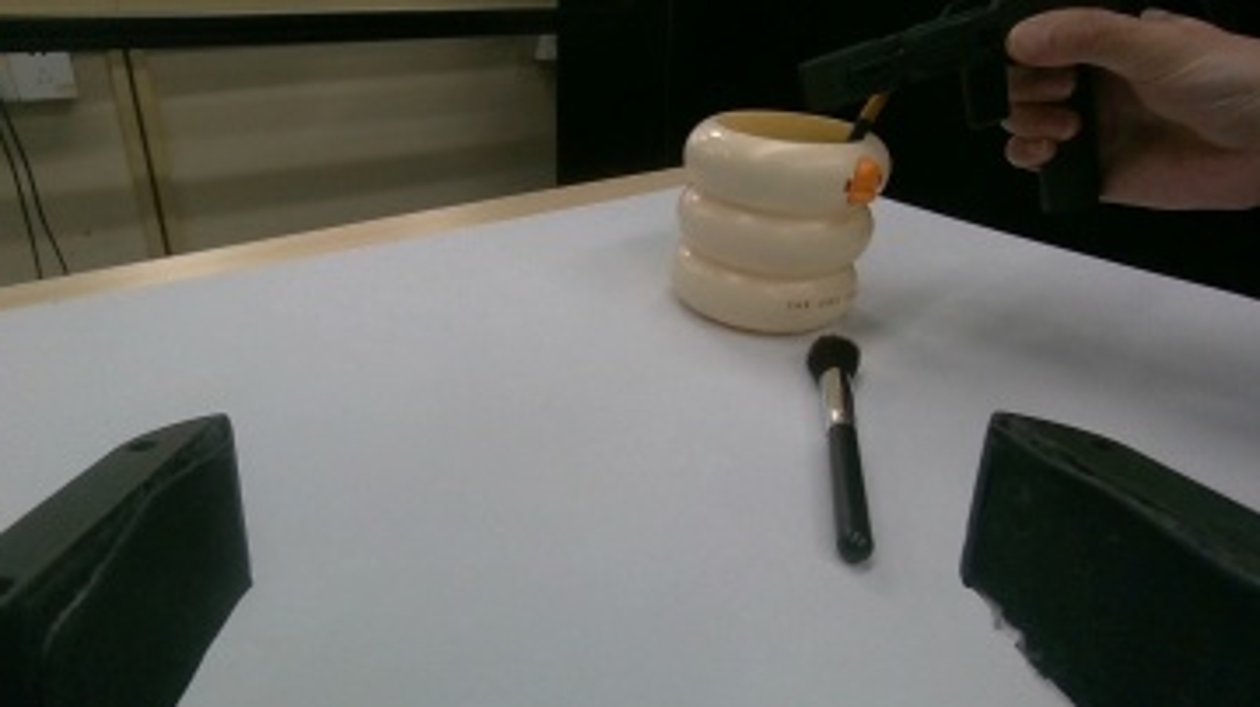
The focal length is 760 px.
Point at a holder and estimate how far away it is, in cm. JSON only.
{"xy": [771, 218], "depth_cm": 37.2}
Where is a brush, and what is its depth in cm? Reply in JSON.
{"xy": [838, 446], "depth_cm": 29.7}
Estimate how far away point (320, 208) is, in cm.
161.7
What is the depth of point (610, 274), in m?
0.468
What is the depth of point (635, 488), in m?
0.287
